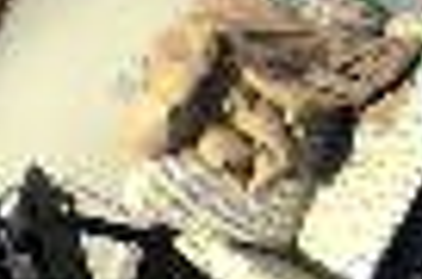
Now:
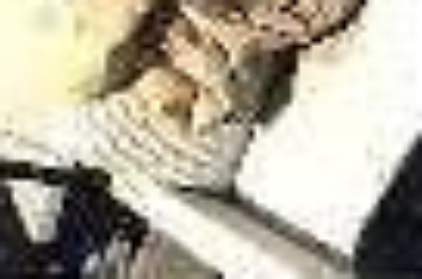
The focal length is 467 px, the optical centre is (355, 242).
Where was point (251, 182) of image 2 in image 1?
[311, 239]
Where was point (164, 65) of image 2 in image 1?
[224, 124]
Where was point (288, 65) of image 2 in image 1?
[345, 124]
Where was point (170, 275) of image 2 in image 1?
out of view
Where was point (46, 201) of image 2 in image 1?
[123, 260]
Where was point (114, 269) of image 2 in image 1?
out of view
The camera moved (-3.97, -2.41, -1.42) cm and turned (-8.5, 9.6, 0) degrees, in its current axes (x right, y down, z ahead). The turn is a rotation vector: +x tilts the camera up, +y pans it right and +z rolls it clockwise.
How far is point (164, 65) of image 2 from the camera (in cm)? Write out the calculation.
Same point in image 1: (224, 124)
Lens distortion: too large to triangulate
Estimated depth ≈ 77.5 cm
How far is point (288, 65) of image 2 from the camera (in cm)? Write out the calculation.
Same point in image 1: (345, 124)
Lens distortion: too large to triangulate
Estimated depth ≈ 98.7 cm
